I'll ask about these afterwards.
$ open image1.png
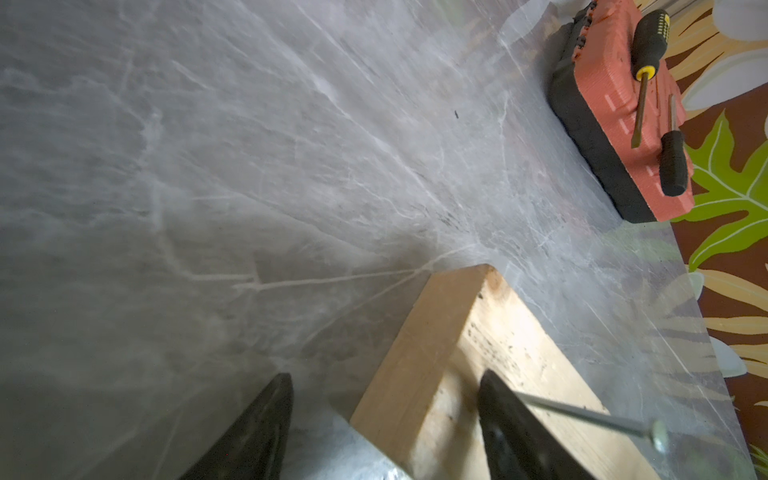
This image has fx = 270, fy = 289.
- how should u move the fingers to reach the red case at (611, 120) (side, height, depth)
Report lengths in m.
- 0.220 m to the right, 0.064 m up and 0.216 m forward.
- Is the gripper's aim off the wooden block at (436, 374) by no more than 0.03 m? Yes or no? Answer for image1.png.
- Yes.
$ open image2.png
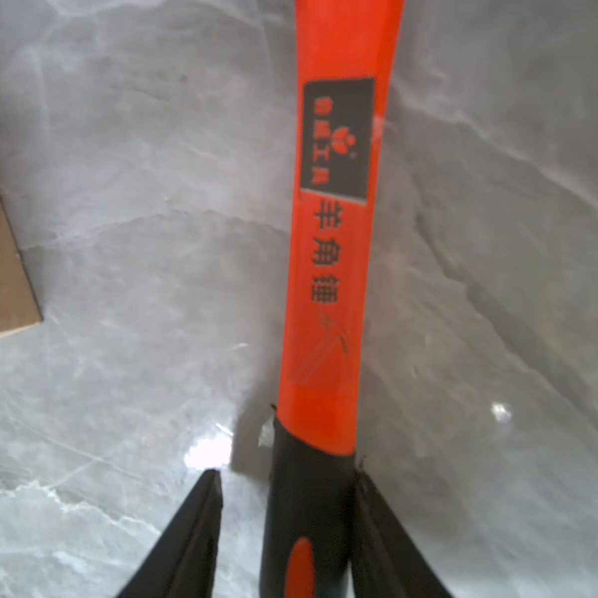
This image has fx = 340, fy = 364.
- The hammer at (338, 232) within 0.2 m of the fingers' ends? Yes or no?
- Yes.
